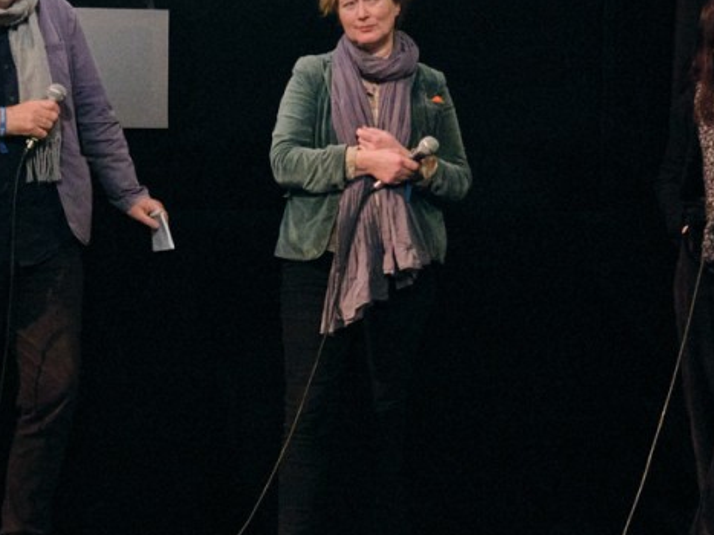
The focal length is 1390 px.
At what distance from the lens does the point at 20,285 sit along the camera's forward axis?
2.92m

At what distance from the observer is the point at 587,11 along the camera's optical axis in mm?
3518

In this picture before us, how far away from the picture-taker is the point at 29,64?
2.86 metres

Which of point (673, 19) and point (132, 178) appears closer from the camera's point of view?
point (132, 178)

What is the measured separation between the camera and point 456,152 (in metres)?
3.10

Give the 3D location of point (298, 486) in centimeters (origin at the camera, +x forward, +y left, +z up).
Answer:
(298, 12, -47)

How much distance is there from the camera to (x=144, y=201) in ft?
9.79

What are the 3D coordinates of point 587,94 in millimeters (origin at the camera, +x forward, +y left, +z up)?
(3549, -588, 442)

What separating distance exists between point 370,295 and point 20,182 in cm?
76

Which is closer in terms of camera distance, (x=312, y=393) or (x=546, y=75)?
(x=312, y=393)

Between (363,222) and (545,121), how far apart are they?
0.80 m

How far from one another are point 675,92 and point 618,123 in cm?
16

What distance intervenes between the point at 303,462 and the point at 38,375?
59cm

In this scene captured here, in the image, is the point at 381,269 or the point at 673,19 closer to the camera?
the point at 381,269

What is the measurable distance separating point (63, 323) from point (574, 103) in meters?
1.43

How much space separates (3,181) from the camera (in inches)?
111

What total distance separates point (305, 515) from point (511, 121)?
1.16 m

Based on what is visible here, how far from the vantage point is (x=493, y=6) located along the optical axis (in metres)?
3.46

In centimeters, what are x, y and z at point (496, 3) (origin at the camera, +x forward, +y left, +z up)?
(346, -35, 66)

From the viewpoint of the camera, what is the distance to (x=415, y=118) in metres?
3.05

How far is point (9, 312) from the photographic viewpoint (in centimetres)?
289
